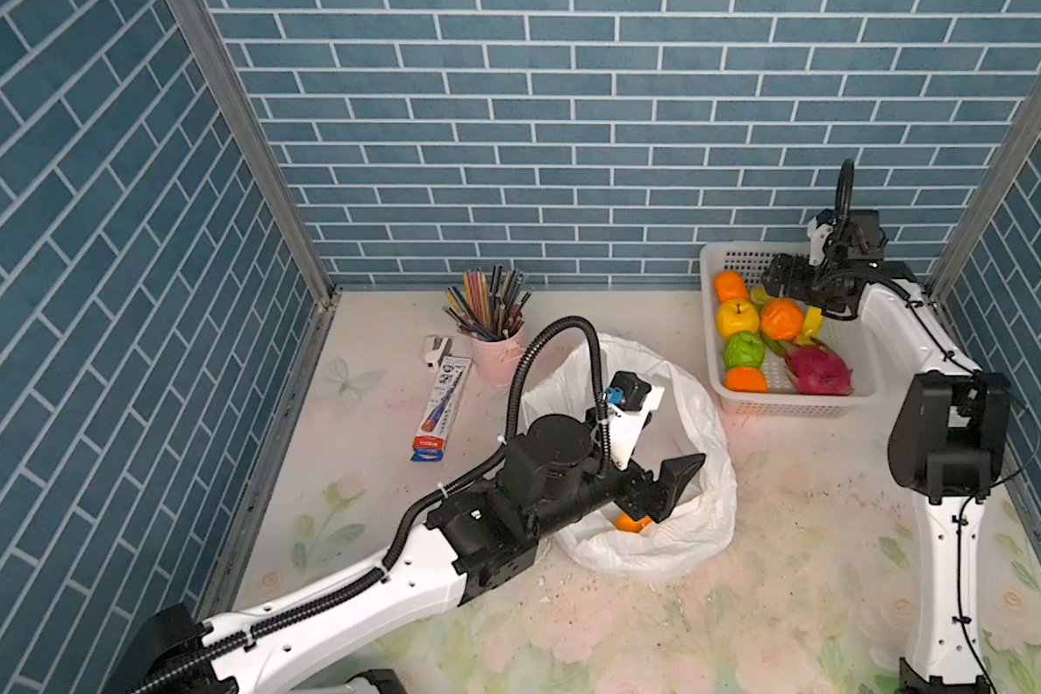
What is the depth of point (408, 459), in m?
1.002
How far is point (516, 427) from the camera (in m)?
0.548
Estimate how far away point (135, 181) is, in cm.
77.5
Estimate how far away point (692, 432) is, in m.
0.857
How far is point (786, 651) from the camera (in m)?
0.829
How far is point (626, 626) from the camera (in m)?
0.844
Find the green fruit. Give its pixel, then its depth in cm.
(745, 348), 106.1 cm
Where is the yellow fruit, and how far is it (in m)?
(738, 316), 1.103 m
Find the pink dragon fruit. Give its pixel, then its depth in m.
(814, 370), 1.022 m
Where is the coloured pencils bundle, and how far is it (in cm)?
(477, 302), 103.0 cm
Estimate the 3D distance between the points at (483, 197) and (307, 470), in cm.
52.7
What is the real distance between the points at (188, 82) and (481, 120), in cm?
39.5
